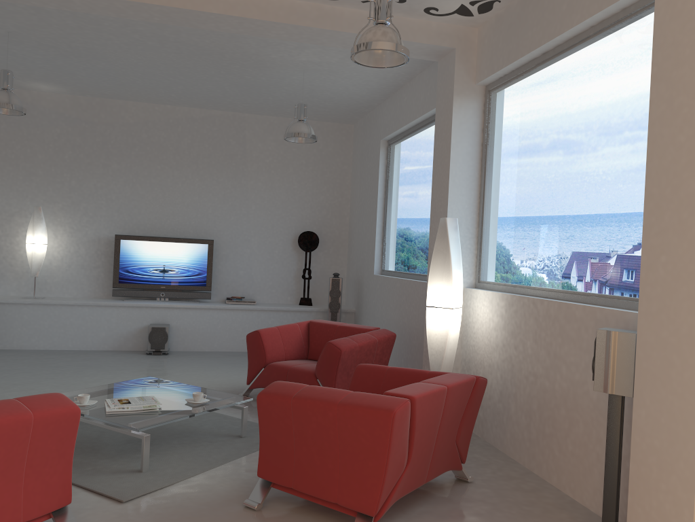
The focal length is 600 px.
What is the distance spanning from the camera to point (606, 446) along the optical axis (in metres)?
3.15

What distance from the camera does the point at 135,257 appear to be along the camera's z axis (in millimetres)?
8510

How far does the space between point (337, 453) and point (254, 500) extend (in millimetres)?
631

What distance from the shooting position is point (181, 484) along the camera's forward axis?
3.64 m

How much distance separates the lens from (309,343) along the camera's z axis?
6203mm

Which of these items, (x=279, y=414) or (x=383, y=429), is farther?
(x=279, y=414)

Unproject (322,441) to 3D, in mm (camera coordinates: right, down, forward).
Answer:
(-134, 951, 3176)

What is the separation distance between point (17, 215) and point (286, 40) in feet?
17.1

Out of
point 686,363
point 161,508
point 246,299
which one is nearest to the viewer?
point 686,363

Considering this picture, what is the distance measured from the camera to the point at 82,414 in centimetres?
401

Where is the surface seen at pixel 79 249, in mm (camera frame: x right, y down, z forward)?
(-3807, -169, 8557)

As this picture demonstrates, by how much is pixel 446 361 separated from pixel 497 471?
3.21 feet

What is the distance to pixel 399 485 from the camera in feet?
10.3

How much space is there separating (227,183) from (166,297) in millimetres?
1907

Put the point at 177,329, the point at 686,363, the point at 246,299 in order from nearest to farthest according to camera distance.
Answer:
the point at 686,363, the point at 177,329, the point at 246,299

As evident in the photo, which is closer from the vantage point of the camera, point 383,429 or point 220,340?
point 383,429

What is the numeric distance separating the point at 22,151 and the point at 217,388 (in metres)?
4.76

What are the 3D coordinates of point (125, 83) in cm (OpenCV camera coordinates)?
(-286, -228, 776)

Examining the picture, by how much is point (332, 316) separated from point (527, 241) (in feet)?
14.2

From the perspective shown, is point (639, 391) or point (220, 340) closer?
point (639, 391)

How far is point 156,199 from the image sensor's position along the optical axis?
346 inches

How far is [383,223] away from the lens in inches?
318

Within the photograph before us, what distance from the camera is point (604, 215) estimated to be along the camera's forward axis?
376 cm
